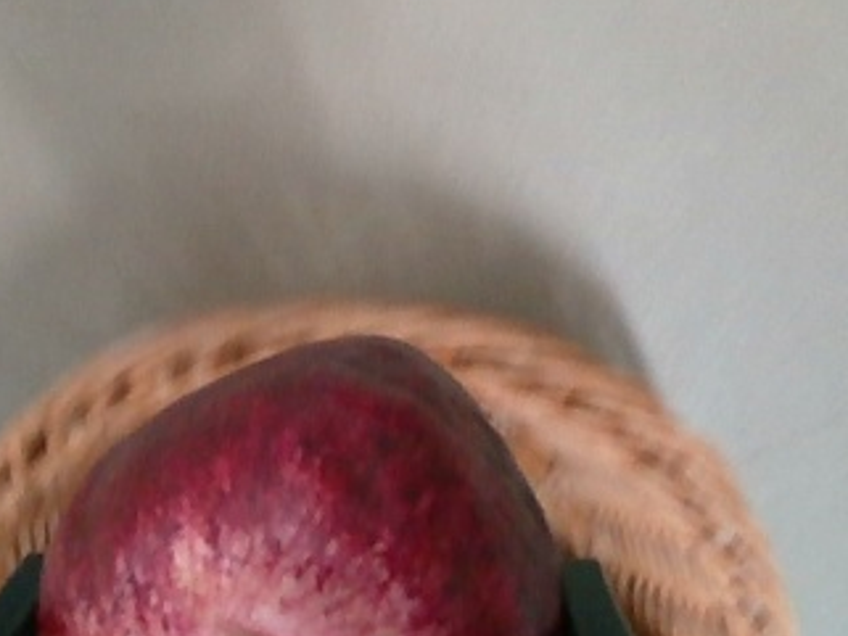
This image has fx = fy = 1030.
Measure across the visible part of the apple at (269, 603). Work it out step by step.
True span: about 6.6 cm
Edges: (40, 603), (558, 603)
Span in the image = 558 - 40 = 518 px
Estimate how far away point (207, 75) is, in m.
0.29
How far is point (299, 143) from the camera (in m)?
0.29
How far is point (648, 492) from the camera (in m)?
0.27
